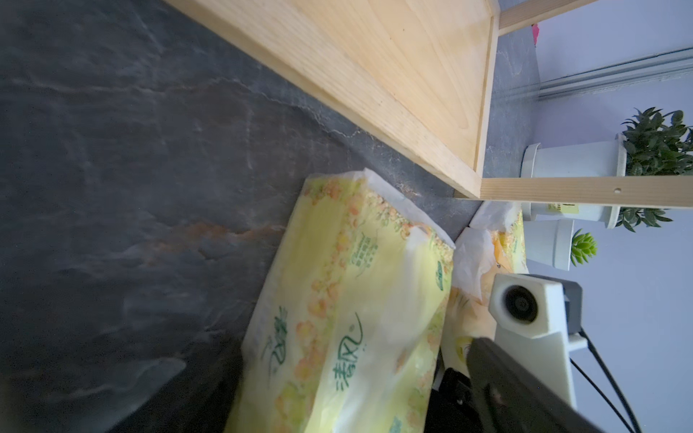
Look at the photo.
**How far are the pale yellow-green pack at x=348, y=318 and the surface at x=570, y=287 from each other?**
Somewhere around 13.2 cm.

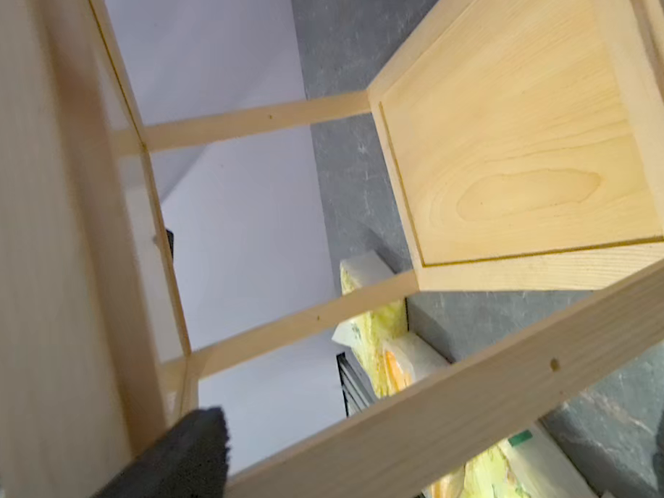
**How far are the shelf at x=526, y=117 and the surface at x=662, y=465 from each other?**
Somewhere around 19.6 cm.

